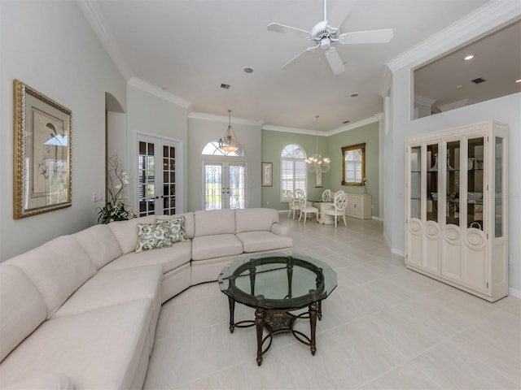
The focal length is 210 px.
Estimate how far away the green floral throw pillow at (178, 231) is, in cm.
292.8
